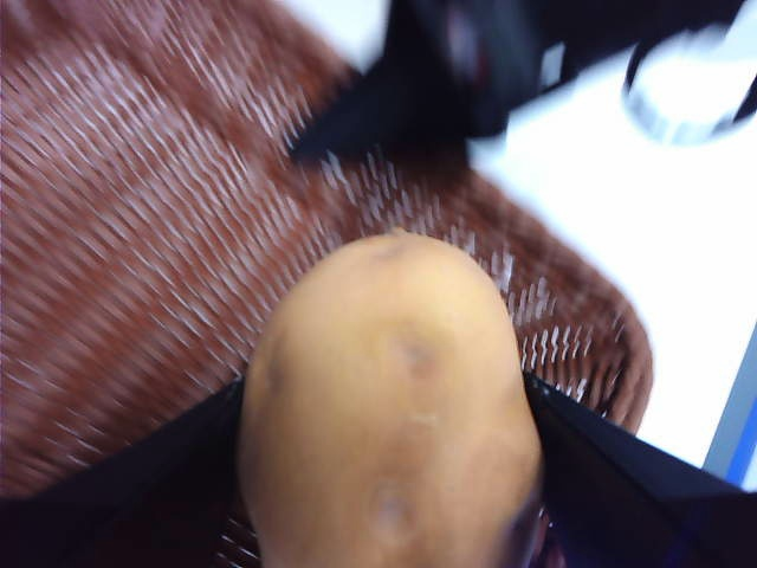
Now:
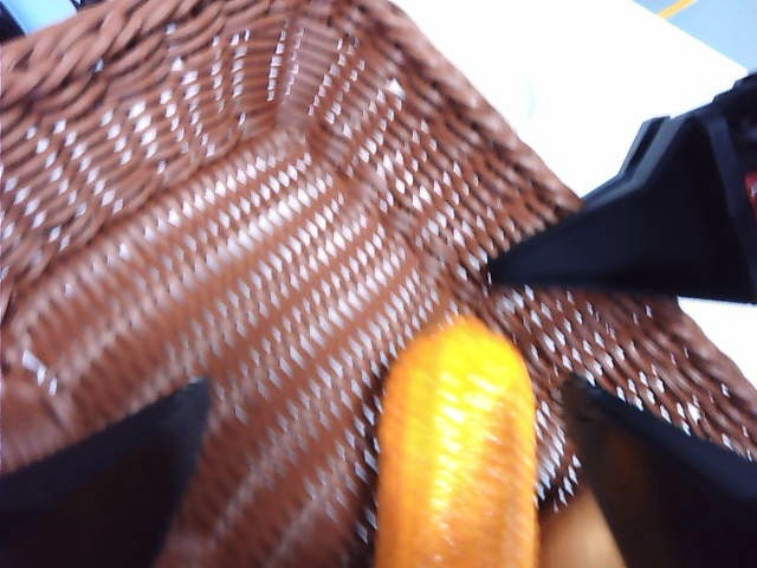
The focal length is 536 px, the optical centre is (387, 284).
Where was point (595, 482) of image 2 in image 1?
on the gripper
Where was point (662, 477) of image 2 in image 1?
on the gripper
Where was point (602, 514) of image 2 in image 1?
on the gripper
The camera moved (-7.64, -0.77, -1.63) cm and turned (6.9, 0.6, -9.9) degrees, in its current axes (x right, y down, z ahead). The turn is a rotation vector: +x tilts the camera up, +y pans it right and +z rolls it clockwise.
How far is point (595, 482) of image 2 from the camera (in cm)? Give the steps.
Same point in image 1: it moves with the camera, so can't triangulate
Estimated depth ≈ 9.3 cm
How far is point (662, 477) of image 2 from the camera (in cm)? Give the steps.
Same point in image 1: it moves with the camera, so can't triangulate
Estimated depth ≈ 8.5 cm
